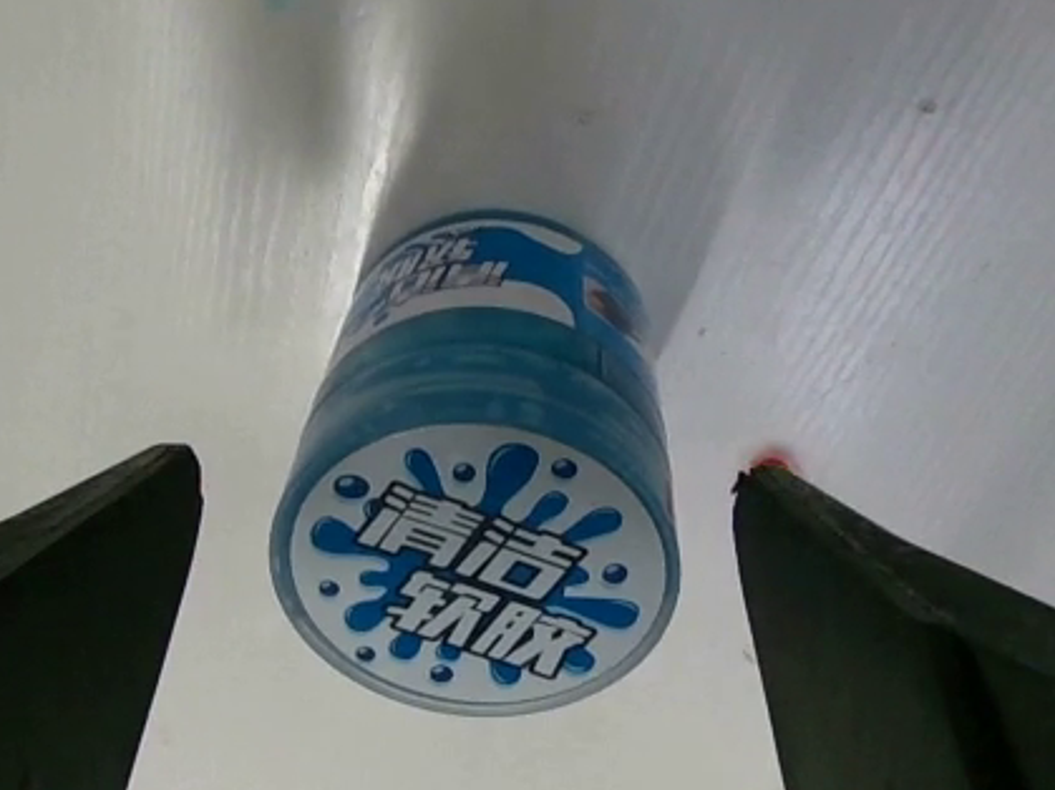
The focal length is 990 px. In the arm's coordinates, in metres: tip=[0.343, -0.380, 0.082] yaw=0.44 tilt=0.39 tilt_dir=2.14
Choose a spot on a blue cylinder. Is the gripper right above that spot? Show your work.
Blue cylinder: pixel (477, 557)
Spot straight below the gripper: (460, 474)
Offset right in the picture: about 0.003 m
Offset up in the picture: about -0.013 m
Picture right, in the arm's axes = (cos(yaw), sin(yaw)) = (cos(0.44), sin(0.44)) = (0.905, 0.426)
Picture up, in the arm's axes = (-sin(yaw), cos(yaw)) = (-0.426, 0.905)
Move = offset right * picture right + offset up * picture up = 0.003 * (0.905, 0.426) + (-0.013) * (-0.426, 0.905) = (0.008, -0.010) m
Goal = tip + move = (0.343, -0.380) + (0.008, -0.010) = (0.351, -0.390) m
Distance to move = sqrt(0.008^2 + (-0.010)^2) = 0.013 m
Lined up (within 0.02 m)? 0.013 < 0.02, so yes
